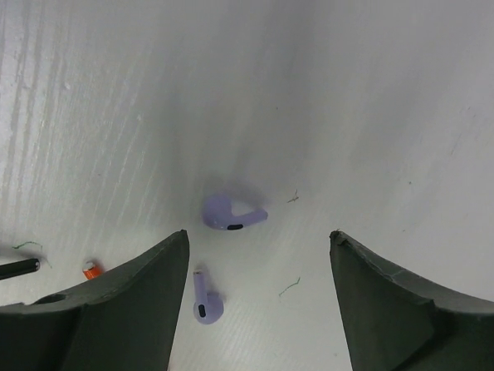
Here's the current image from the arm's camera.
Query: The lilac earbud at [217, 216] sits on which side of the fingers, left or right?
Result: With respect to the fingers, the lilac earbud at [217, 216] is located on the left.
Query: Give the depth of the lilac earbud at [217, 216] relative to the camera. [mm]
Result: The lilac earbud at [217, 216] appears at a camera distance of 159 mm.
